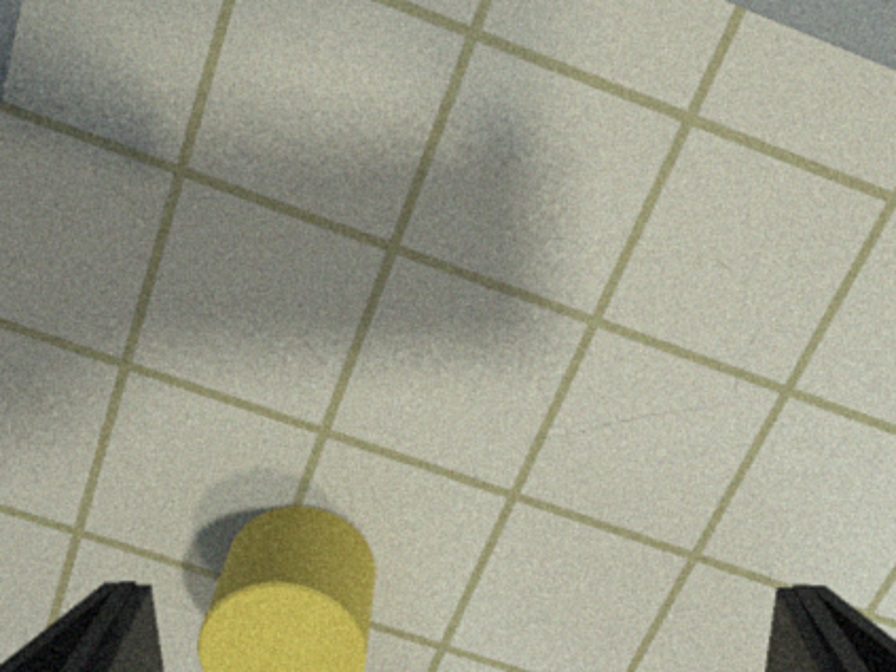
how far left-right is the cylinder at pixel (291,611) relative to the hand Left: 35 mm
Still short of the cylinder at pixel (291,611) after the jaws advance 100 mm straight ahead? No
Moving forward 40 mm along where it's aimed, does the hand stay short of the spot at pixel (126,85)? Yes
